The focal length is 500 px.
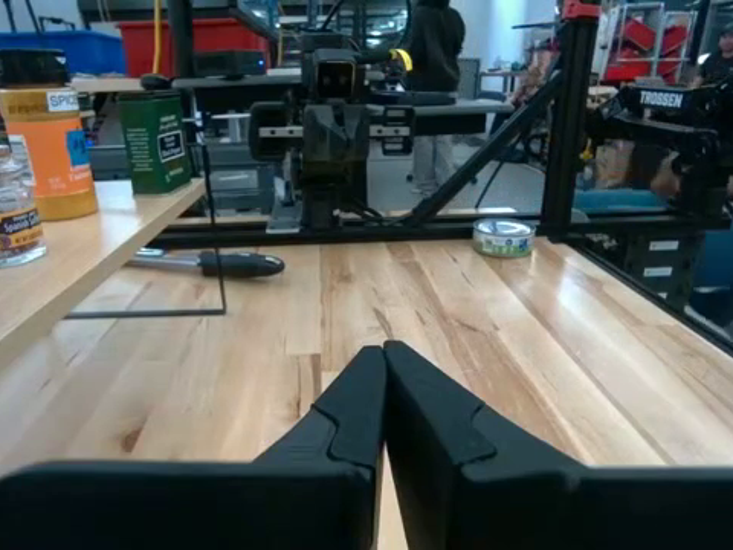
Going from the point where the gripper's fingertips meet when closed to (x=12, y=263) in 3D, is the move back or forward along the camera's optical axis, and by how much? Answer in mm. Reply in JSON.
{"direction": "forward", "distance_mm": 140}

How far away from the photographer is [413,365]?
90 millimetres

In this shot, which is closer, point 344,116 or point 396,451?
point 396,451

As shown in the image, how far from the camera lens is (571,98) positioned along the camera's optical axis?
710mm

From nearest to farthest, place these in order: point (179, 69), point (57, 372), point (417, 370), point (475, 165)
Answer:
point (417, 370), point (57, 372), point (475, 165), point (179, 69)

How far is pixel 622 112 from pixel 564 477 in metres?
1.043

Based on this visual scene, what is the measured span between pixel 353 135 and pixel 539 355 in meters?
0.285

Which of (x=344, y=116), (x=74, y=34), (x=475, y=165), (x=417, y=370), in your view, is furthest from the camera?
(x=74, y=34)

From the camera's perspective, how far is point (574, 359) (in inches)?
17.63

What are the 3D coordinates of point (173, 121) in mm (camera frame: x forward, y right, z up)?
(414, -165, 131)

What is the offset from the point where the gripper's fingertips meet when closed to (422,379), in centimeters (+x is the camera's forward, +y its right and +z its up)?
(-2.5, 0.5, 0.2)

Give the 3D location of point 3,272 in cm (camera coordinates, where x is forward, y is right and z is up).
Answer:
(24.1, -18.5, 0.1)

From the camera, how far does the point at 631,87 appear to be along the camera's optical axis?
2.937ft

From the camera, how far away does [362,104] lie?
57.9cm

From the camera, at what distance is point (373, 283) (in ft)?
1.993

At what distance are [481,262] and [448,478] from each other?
63.1cm

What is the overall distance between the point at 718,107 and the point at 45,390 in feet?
3.003

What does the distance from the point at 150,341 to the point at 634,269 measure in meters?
0.741

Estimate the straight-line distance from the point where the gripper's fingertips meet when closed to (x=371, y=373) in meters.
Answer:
0.024

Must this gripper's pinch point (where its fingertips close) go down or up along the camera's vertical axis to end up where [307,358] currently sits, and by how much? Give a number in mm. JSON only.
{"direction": "down", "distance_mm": 55}

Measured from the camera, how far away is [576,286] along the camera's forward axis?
0.598m

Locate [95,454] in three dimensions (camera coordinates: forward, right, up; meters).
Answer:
(0.328, -0.186, -0.123)

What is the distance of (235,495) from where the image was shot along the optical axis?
3.4 cm

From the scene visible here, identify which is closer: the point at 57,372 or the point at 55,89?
the point at 55,89

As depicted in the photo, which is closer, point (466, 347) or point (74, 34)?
point (466, 347)

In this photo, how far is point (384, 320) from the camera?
20.30 inches

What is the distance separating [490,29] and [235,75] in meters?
4.668
